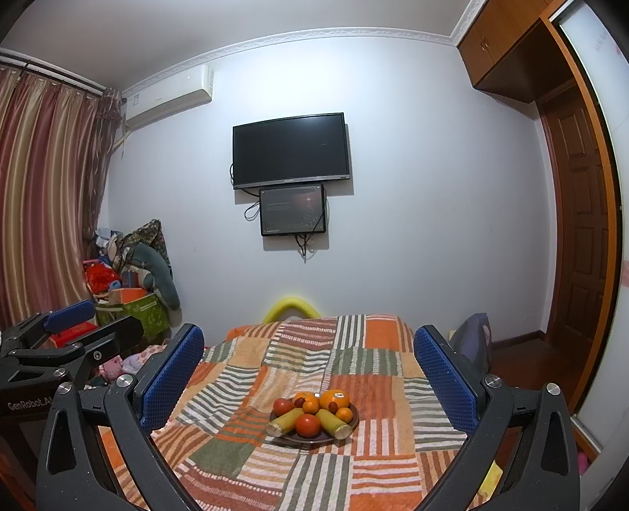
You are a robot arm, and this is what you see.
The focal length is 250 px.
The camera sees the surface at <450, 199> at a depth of 1.44 metres.
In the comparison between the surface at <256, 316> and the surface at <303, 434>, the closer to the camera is the surface at <303, 434>.
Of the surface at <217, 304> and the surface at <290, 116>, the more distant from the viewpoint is the surface at <217, 304>.
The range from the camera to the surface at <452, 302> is 1.51 metres.
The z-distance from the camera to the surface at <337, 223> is 1.53 metres.
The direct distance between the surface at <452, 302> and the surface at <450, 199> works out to 0.69 metres.
